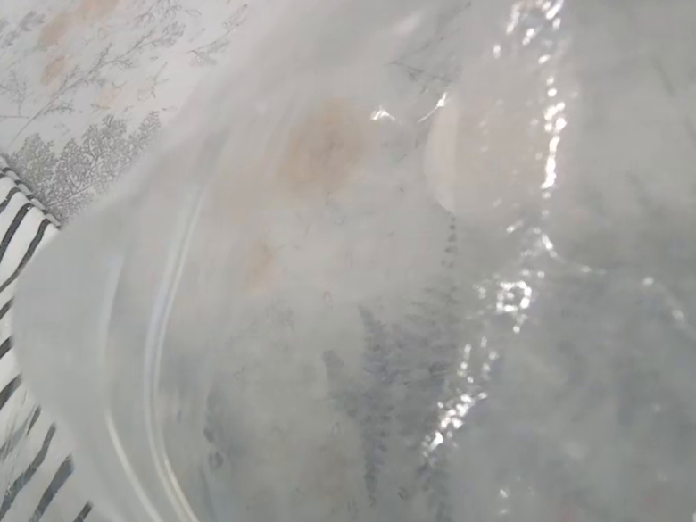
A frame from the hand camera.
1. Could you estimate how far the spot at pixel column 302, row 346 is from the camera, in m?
0.221 m
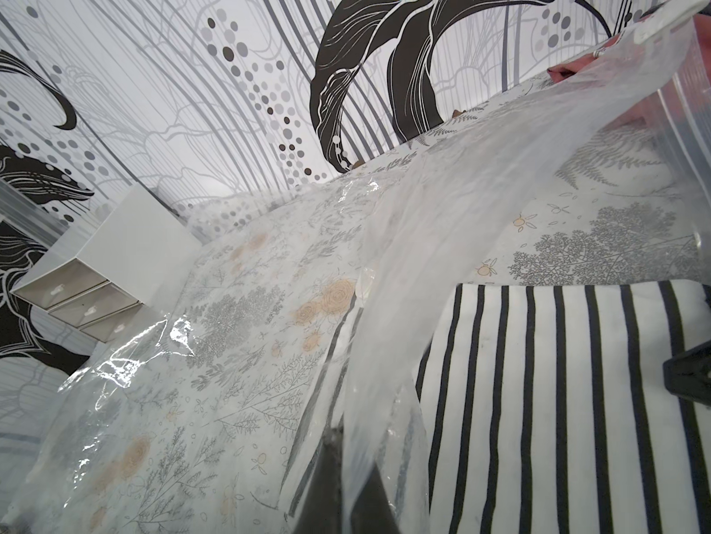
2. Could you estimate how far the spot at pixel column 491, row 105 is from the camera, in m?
0.438 m
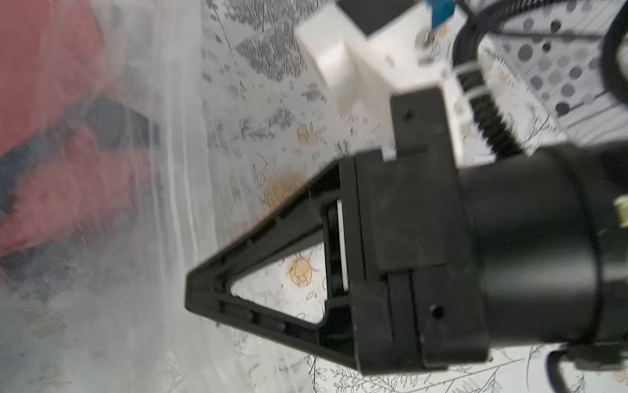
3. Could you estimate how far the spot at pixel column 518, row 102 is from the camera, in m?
0.386 m
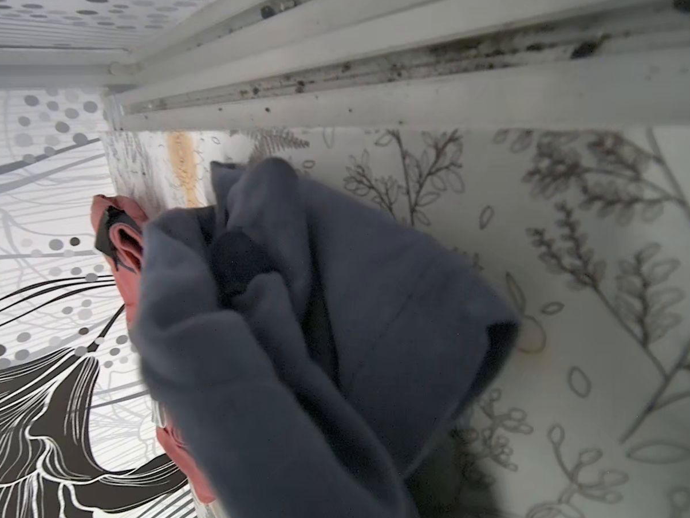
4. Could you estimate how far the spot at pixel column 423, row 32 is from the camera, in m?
0.113 m
